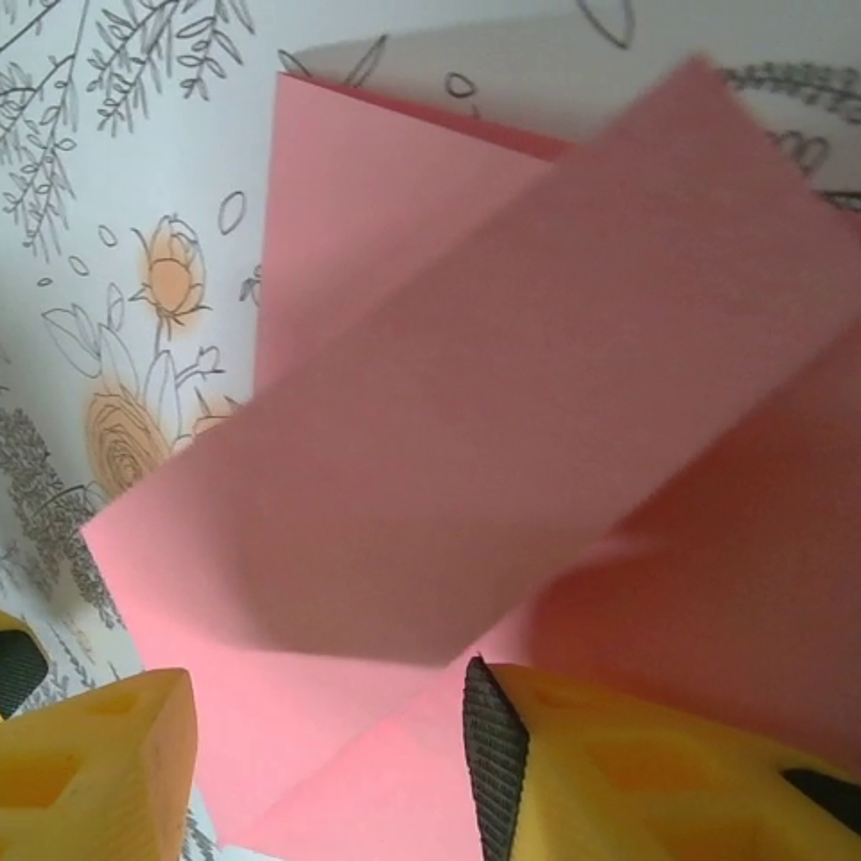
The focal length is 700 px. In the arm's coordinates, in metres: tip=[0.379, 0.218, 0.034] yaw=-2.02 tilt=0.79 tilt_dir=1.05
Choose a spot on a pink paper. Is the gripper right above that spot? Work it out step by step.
Pink paper: pixel (501, 451)
Going straight down, the gripper lands at: (364, 674)
Gap right in the image ≈ 0.013 m
Gap up in the image ≈ 0.034 m
Image right, in the arm's axes = (cos(yaw), sin(yaw)) = (cos(-2.02), sin(-2.02)) = (-0.434, -0.901)
Image up, in the arm's axes = (-sin(yaw), cos(yaw)) = (0.901, -0.434)
Move = gap right * image right + gap up * image up = 0.013 * (-0.434, -0.901) + 0.034 * (0.901, -0.434) = (0.025, -0.026) m
New position = tip + move = (0.379, 0.218) + (0.025, -0.026) = (0.404, 0.192) m
Length of the move = sqrt(0.025^2 + (-0.026)^2) = 0.036 m
Lined up (within 0.02 m)? 0.036 >= 0.02, so no
